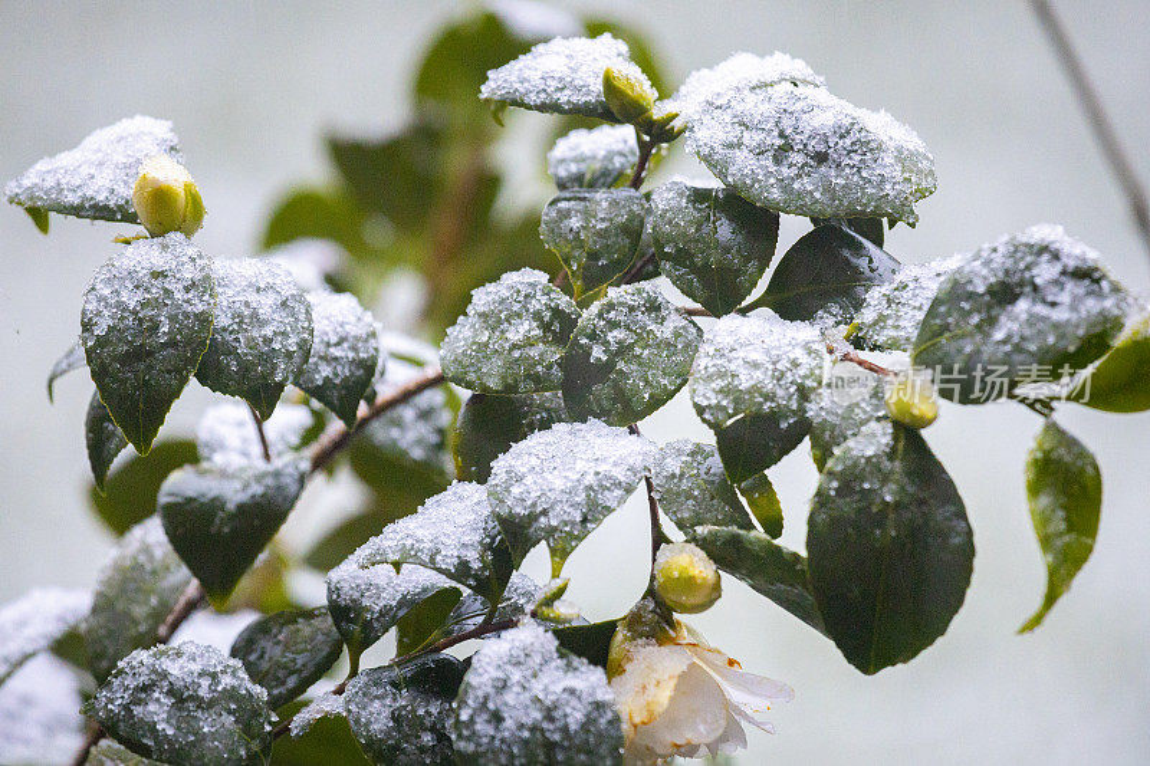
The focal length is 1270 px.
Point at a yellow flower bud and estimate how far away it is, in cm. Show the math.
Pixel: (167, 197)
Edge pixels: (147, 158), (189, 236)
Size in the image = sqrt((189 - 147)^2 + (236 - 158)^2) = 89 px
Physical size: about 2.6 cm
Distance from the camera = focal length * physical size / size in the image = 1270 * 2.6 / 89 = 37.1 cm
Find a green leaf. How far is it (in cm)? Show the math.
Pixel: (887, 546)
Edge pixels: (884, 667), (887, 423)
Size in the image = sqrt((887 - 884)^2 + (667 - 423)^2) = 244 px
Physical size: about 6.5 cm
Distance from the camera = focal length * physical size / size in the image = 1270 * 6.5 / 244 = 33.8 cm
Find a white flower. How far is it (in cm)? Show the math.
Pixel: (689, 700)
Edge pixels: (615, 702), (794, 696)
Size in the image = sqrt((794 - 615)^2 + (702 - 696)^2) = 179 px
Physical size: about 5.0 cm
Distance from the camera = focal length * physical size / size in the image = 1270 * 5.0 / 179 = 35.5 cm
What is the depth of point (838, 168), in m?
0.368
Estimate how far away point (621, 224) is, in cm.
40.7
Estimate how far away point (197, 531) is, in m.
0.428
